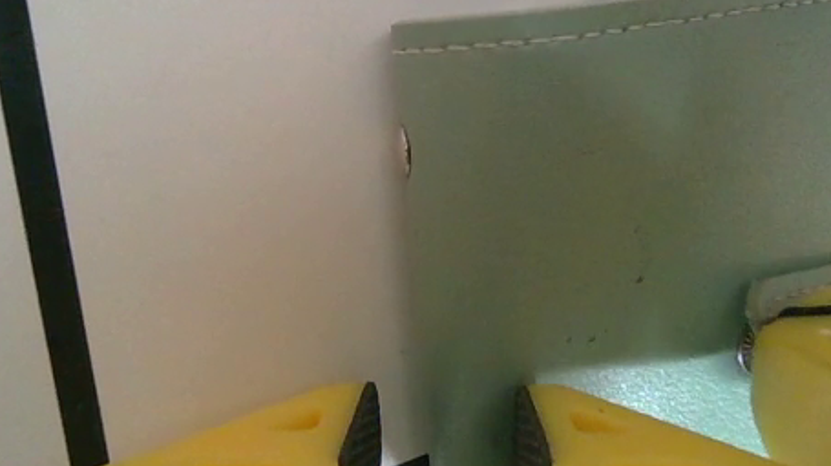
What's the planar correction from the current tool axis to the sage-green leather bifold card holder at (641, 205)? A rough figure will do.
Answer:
Right 1 in, up 1 in
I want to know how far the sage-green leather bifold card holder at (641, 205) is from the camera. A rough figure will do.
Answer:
4 in
